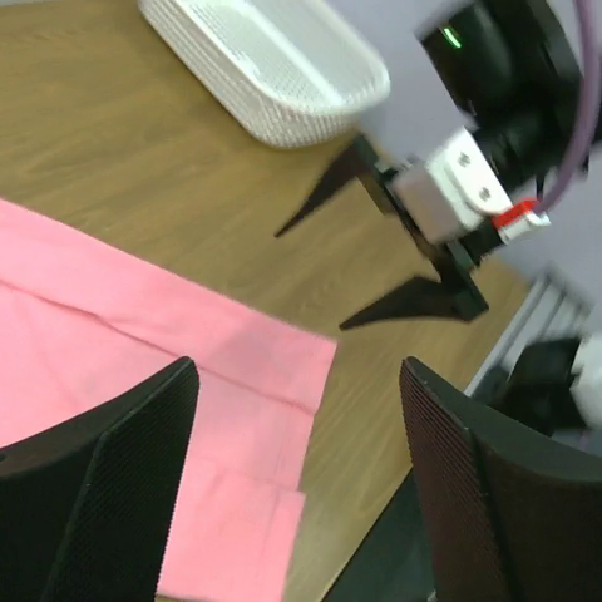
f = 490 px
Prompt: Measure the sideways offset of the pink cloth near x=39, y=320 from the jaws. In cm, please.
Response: 22.3 centimeters left.

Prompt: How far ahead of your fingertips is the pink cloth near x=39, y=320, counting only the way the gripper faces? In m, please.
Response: Approx. 0.165 meters.

